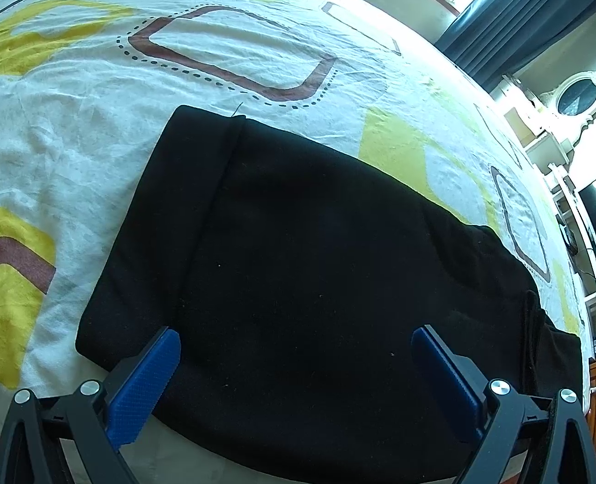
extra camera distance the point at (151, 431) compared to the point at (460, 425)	2.7 centimetres
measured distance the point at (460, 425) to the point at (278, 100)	25.1 centimetres
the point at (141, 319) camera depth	10.0 centimetres
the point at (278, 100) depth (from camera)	22.5 centimetres
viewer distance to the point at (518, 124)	179.0 centimetres
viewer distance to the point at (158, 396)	8.0 centimetres
